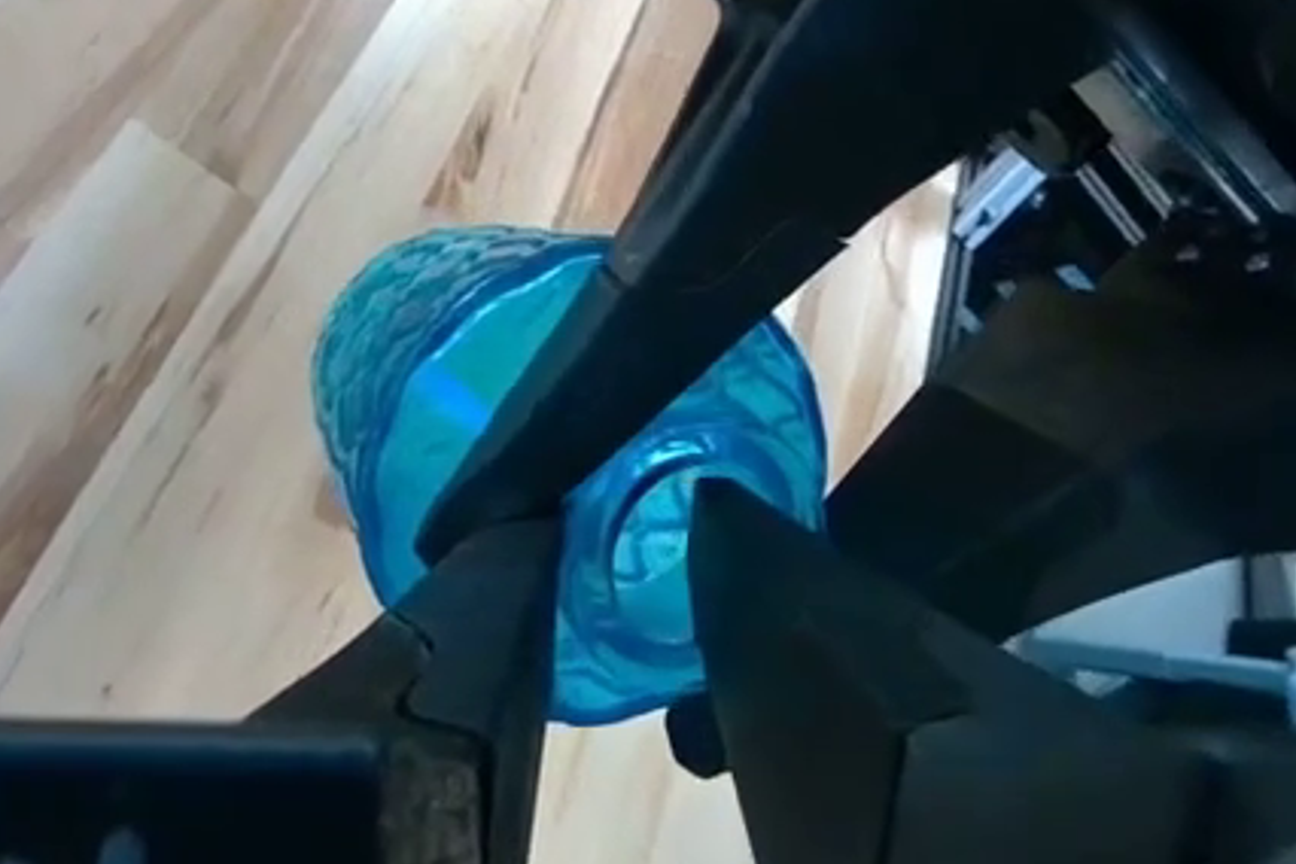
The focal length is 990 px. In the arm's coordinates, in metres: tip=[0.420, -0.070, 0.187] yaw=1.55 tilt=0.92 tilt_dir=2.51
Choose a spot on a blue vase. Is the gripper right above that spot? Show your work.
Blue vase: pixel (470, 345)
Where the gripper would land: (146, 641)
Error right in the picture ≈ -0.013 m (measured parallel to the ground, though from here the point appears right of the landing spot)
Error up in the picture ≈ 0.024 m
Picture right, in the arm's axes = (cos(yaw), sin(yaw)) = (cos(1.55), sin(1.55)) = (0.021, 1.000)
Picture up, in the arm's axes = (-sin(yaw), cos(yaw)) = (-1.000, 0.021)
Move = error right × picture right + error up × picture up = -0.013 × (0.021, 1.000) + 0.024 × (-1.000, 0.021) = (-0.024, -0.012) m
Goal = tip + move = (0.420, -0.070) + (-0.024, -0.012) = (0.396, -0.082) m
Length of the move = √((-0.024)² + (-0.012)²) = 0.027 m
Lined up (within 0.02 m)? 0.027 ≥ 0.02, so no
